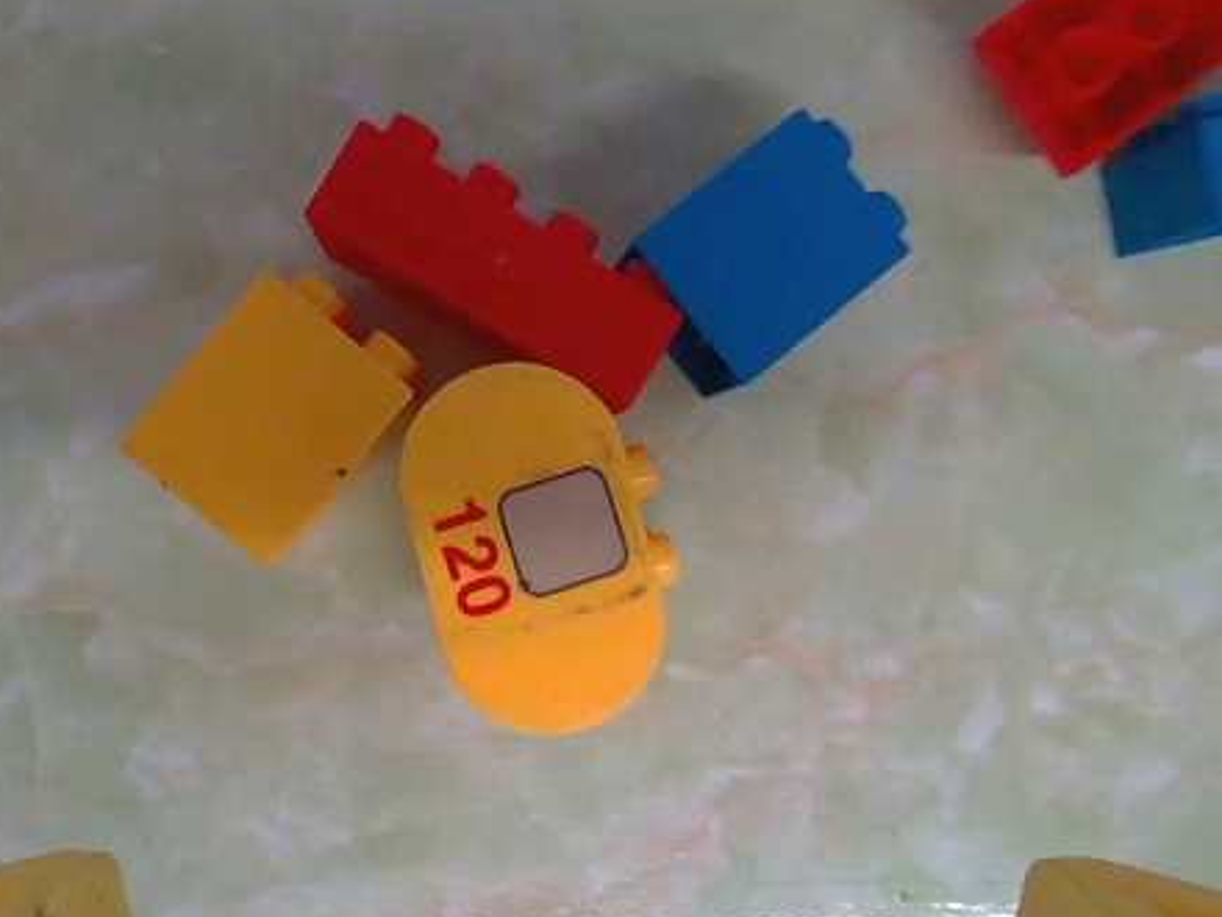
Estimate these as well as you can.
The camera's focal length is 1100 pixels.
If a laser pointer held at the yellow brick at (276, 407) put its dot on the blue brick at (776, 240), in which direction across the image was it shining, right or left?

right

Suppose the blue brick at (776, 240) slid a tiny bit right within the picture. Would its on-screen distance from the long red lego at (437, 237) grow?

yes

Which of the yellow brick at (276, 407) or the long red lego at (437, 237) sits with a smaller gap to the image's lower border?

the yellow brick

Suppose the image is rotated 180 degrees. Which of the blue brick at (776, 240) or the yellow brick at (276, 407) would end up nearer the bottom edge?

the blue brick

